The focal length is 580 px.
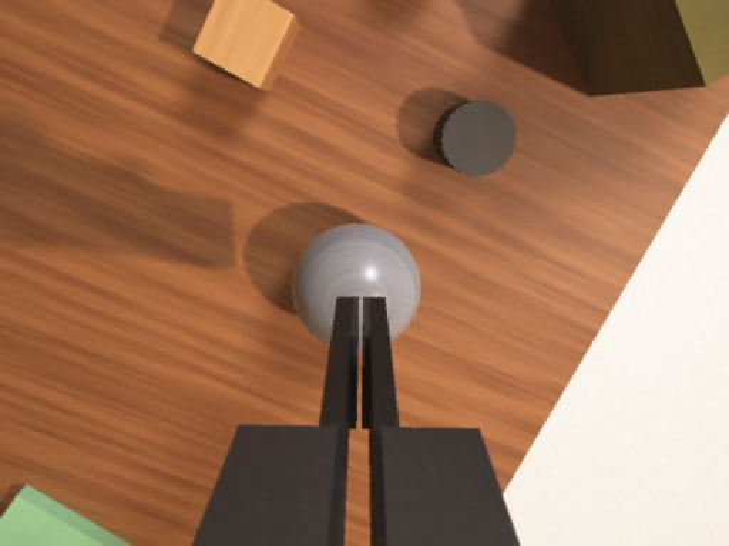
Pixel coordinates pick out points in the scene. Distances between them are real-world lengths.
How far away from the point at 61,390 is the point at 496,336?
16.9 cm

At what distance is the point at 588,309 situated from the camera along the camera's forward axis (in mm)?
221

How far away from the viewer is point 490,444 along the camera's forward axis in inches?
9.26

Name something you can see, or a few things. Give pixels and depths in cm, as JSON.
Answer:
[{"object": "block", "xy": [248, 39], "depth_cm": 17.2}, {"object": "ball", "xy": [355, 273], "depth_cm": 17.3}, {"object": "cap", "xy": [474, 137], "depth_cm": 18.3}]

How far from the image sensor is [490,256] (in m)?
0.215

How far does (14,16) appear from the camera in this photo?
190mm

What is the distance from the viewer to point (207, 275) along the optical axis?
0.703ft

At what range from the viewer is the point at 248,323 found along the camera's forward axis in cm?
21.9

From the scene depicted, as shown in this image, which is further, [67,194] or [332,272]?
[67,194]

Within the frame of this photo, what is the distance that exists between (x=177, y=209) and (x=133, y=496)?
121 mm

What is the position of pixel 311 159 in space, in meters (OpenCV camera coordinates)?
(-0.019, -0.040, 0.204)

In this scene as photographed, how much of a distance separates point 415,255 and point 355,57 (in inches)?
2.83

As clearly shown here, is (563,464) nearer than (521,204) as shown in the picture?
No

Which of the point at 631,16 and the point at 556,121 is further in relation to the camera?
the point at 556,121

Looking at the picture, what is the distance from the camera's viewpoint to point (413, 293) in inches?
7.21

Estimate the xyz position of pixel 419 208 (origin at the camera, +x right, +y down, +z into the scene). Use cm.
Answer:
(2.0, -2.3, 21.0)

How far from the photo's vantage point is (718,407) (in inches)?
9.19

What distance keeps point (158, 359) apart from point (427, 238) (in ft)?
0.368
